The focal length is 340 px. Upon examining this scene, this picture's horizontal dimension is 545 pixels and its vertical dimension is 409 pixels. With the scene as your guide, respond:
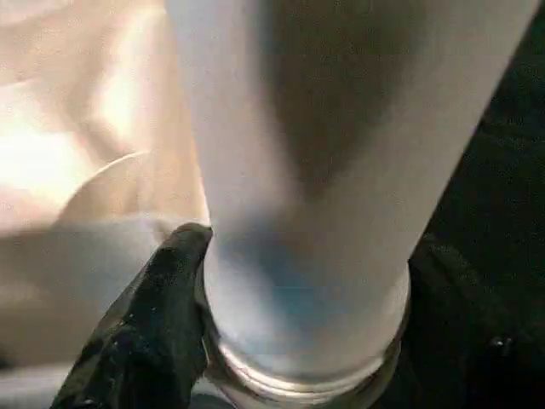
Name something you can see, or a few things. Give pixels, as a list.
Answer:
- leg (341,170)

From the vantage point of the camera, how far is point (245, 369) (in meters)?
0.08

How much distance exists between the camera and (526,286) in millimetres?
161

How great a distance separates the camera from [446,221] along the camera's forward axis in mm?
188

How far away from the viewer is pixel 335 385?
0.08 metres

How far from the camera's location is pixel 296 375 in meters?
0.08

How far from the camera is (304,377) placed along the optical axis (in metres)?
0.08

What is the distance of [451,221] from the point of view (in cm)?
18.8
